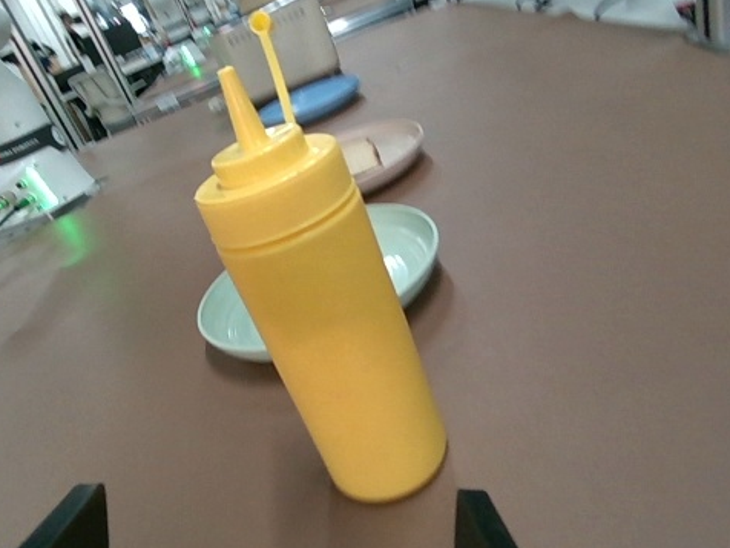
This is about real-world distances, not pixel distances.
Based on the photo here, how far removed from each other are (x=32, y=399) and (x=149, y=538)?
0.25m

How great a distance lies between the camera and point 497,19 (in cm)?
121.3

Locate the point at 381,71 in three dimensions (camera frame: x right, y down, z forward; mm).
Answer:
(30, -395, 1169)

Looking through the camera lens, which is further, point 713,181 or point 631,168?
point 631,168

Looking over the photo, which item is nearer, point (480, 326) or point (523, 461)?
point (523, 461)

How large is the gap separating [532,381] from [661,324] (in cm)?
7.6

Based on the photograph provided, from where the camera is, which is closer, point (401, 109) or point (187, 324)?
point (187, 324)

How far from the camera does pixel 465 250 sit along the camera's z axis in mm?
462

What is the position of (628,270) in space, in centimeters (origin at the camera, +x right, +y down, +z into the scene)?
(16.1, -0.2, 37.4)

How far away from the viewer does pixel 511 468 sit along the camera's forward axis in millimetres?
274

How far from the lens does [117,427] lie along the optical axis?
405 mm

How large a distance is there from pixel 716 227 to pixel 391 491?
0.879ft

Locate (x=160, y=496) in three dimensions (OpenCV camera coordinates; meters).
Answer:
(-0.118, 0.128, 0.330)

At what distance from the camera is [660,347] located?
310 millimetres

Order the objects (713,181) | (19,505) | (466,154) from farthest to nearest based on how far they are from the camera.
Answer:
(466,154), (713,181), (19,505)

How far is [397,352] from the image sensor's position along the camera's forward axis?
0.831 feet

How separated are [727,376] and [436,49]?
1.00 meters

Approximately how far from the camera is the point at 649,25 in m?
0.82

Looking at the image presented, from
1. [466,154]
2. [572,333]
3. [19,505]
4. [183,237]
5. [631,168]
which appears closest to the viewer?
[572,333]

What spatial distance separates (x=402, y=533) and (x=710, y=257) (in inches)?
9.62

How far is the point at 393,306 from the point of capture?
249 millimetres

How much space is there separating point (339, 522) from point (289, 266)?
0.448 feet

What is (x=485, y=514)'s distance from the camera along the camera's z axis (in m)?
0.13
